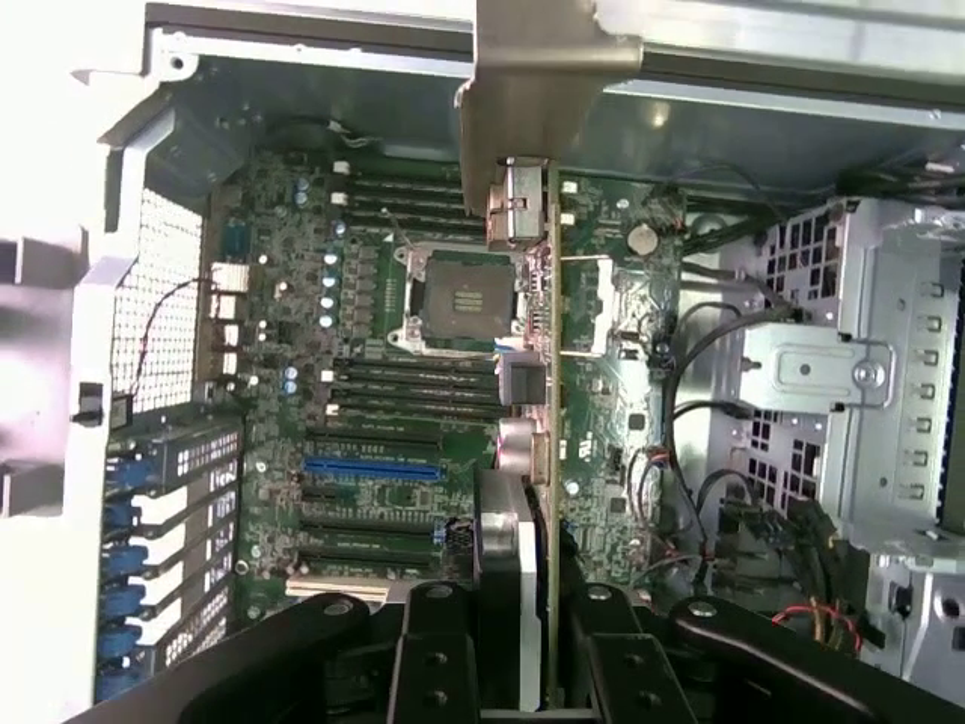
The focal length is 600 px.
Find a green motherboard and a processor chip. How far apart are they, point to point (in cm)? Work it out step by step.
Green motherboard: at (380, 315), depth: about 39.4 cm
Processor chip: at (468, 305), depth: about 39.4 cm
Gap across the image: about 5.8 cm
Depth gap = 39.4 - 39.4 = 0.0 cm
Straight-line distance = sqrt(gap across the image^2 + depth gap^2) = sqrt(5.8^2 + 0.0^2) = 5.8 cm
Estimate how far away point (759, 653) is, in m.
0.089
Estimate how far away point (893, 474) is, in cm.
32.9
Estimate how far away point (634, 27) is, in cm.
41.4
